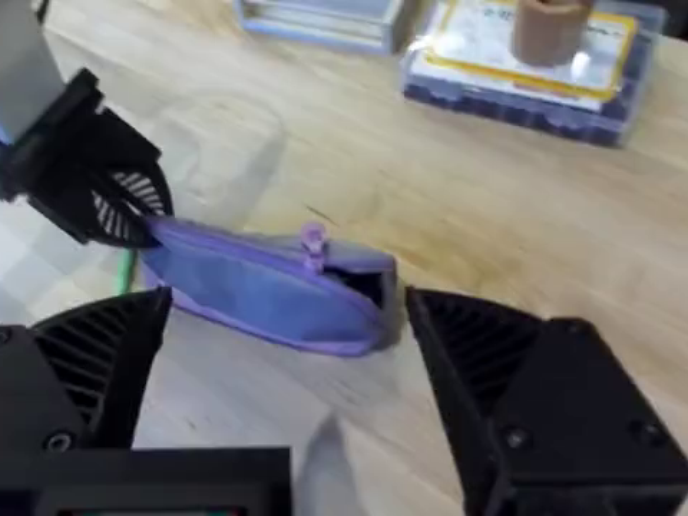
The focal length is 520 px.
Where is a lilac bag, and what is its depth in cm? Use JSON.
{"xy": [295, 288], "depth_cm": 36.2}
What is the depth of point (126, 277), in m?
0.491
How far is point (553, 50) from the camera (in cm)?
43.9
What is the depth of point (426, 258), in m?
0.441
